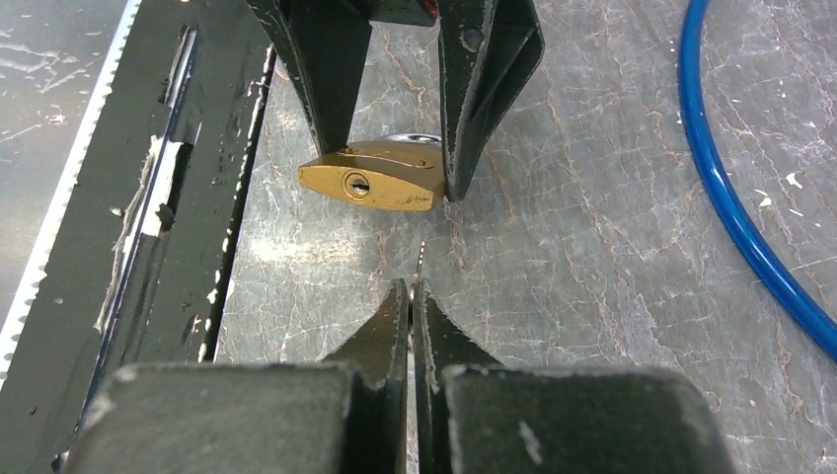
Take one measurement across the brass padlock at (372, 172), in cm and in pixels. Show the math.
Actual size ≈ 6.6 cm
Endpoints: (299, 172), (443, 172)
Size in pixels = 443 − 299 = 144 px
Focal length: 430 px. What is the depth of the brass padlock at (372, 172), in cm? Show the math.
Distance from the camera = focal length × actual size ÷ size in pixels = 430 × 6.6 ÷ 144 = 19.7 cm
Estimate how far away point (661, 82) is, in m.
0.296
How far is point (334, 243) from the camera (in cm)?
26.7
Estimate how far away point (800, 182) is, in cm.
26.6
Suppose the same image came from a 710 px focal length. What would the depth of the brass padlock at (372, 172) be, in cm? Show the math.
Distance from the camera = focal length × actual size ÷ size in pixels = 710 × 6.6 ÷ 144 = 32.5 cm
